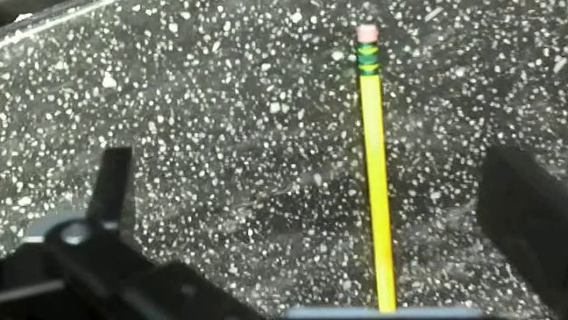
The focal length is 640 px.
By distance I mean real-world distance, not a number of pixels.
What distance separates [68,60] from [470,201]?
18.5cm

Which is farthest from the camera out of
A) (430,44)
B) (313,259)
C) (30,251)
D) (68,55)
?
(313,259)

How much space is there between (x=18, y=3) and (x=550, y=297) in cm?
96.0

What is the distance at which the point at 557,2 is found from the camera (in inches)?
10.74

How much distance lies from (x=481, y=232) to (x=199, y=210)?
0.13 m

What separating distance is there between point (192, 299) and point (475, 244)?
9.57 inches

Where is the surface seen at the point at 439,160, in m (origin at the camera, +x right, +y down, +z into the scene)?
(0.066, 0.000, 0.292)

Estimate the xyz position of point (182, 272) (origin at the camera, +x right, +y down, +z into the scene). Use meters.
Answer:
(-0.015, 0.016, 0.094)

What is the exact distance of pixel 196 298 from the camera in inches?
3.49

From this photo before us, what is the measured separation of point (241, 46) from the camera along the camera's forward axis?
25.7cm

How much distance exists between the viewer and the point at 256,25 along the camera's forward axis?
256 millimetres

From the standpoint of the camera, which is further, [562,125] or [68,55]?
[562,125]

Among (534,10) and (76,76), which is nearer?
(76,76)

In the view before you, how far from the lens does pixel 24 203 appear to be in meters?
0.26

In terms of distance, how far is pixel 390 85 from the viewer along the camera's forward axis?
27.3 centimetres

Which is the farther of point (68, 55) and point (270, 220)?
point (270, 220)

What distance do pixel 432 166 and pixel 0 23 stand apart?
0.80 m

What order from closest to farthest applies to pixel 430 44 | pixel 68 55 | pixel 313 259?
pixel 68 55 < pixel 430 44 < pixel 313 259

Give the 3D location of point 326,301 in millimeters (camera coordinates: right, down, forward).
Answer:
(18, 64, 307)

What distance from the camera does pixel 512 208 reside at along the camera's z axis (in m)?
0.16

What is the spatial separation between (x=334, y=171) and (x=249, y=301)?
199 millimetres

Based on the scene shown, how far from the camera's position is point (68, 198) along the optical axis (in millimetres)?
258

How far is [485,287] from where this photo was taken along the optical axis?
32.6cm
